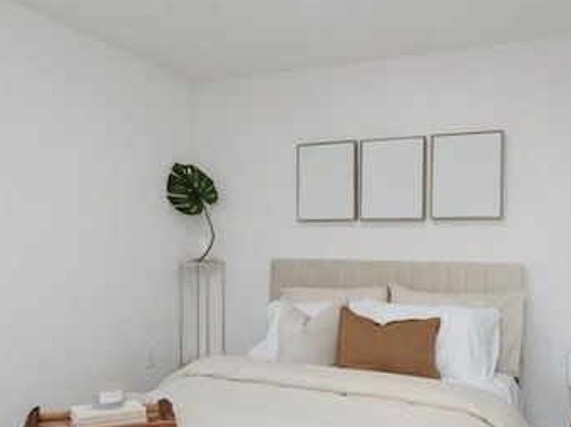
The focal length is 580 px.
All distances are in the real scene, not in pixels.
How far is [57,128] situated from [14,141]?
11.9 inches

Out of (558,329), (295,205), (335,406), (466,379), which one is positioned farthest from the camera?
(295,205)

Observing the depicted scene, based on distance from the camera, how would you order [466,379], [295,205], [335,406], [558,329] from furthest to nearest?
[295,205] → [558,329] → [466,379] → [335,406]

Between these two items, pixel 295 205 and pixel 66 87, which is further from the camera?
pixel 295 205

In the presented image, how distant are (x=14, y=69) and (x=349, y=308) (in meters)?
2.15

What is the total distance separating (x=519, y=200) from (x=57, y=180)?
2694mm

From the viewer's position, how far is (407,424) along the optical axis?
208cm

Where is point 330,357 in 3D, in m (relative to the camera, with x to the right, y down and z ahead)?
(0.24, 0.75, 2.98)

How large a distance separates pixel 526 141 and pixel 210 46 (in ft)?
6.62

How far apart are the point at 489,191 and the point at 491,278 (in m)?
0.53

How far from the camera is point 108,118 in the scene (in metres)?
3.68

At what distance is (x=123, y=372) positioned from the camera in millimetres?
3695

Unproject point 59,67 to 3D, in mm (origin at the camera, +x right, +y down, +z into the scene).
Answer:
(-1262, -811, 3354)

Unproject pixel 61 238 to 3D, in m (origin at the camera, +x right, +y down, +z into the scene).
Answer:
(-1.26, 0.15, 3.32)

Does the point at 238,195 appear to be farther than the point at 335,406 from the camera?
Yes

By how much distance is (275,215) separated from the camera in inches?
164

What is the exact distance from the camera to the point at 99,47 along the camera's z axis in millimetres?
3634

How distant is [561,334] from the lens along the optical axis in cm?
330

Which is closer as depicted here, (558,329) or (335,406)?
(335,406)

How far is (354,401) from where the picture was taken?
2373mm

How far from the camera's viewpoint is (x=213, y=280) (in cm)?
437

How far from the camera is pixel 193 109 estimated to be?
449cm

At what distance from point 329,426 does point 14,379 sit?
1.81 meters
